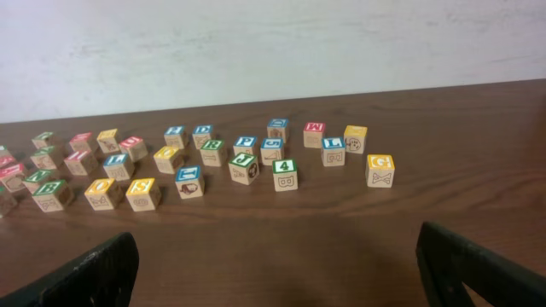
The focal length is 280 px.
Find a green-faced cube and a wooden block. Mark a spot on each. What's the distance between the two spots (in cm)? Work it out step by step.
Green-faced cube: at (54, 195), depth ≈ 36.5 cm
Wooden block: at (380, 165), depth ≈ 34.1 cm
Difference in the image plane ≈ 42.5 cm
Depth difference = 36.5 - 34.1 = 2.4 cm
Total distance = √(difference in the image plane² + depth difference²) = √(42.5² + 2.4²) = 42.6 cm
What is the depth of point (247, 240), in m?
0.304
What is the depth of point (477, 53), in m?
0.542
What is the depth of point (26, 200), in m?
0.406
